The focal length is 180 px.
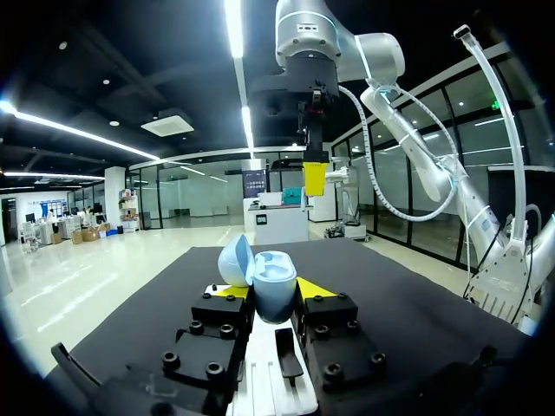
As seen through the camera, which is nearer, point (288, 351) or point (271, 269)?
point (271, 269)

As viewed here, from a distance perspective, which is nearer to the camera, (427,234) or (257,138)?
(427,234)

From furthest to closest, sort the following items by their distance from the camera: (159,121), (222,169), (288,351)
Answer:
(222,169) → (159,121) → (288,351)

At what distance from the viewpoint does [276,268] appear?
10.4 centimetres

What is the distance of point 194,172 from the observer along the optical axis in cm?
460.1

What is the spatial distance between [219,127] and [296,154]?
6.821 feet

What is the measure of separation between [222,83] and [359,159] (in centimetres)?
315.5

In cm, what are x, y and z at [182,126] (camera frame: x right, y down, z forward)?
(-184.6, -158.9, 283.2)

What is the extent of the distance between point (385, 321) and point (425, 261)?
241.8 cm

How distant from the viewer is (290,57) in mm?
173

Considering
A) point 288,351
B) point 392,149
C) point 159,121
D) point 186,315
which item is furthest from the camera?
point 392,149

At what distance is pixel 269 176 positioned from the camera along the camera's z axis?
427.1 centimetres

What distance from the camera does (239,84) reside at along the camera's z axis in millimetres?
1984

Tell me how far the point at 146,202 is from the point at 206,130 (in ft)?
9.86

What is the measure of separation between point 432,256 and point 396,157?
181.4cm

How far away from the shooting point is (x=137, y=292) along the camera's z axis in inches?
12.21

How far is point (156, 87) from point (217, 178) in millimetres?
3058

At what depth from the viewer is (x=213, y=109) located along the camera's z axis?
2.75 metres

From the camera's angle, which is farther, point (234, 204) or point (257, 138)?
point (234, 204)

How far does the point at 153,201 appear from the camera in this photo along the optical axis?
4.45 m

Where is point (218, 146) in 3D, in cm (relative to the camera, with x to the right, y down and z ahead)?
(-166.3, -171.6, 448.2)

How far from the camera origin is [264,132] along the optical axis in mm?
3964

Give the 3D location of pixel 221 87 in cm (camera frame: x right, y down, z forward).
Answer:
(-87.9, -184.4, 218.2)
